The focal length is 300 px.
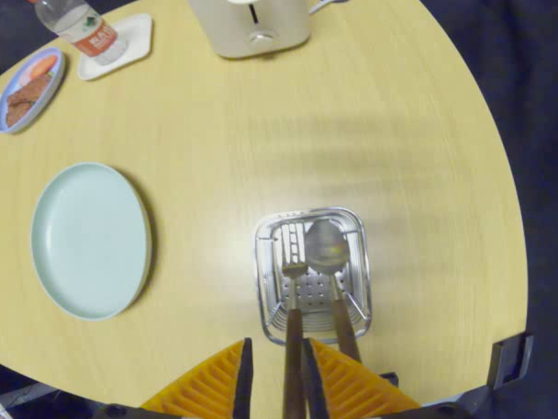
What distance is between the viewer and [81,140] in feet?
1.147

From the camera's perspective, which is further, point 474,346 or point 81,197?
point 81,197

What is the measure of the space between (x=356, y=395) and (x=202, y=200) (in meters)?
0.274

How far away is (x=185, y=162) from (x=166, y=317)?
204 millimetres

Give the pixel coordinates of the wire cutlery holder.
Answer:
(313, 274)

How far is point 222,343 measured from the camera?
0.283 metres

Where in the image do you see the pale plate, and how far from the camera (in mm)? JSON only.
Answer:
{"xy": [91, 239], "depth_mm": 317}

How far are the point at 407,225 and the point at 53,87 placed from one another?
592mm

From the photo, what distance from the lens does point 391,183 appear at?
0.303 meters

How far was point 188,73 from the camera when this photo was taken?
350mm

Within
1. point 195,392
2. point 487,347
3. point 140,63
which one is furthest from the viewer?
point 140,63

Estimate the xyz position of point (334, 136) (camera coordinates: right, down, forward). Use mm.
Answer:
(62, -94, 318)

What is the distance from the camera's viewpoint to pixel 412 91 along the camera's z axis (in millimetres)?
320

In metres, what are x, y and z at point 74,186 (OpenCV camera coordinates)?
(-0.274, -0.037, 0.328)

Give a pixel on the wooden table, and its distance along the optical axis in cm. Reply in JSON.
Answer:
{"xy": [383, 119], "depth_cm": 31.7}

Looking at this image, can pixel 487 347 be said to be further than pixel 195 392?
Yes

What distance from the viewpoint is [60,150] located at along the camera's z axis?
0.351m

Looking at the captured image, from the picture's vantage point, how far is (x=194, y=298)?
29.6cm

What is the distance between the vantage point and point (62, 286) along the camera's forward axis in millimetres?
306

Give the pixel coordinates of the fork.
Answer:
[293, 322]

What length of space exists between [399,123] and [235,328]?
1.055ft
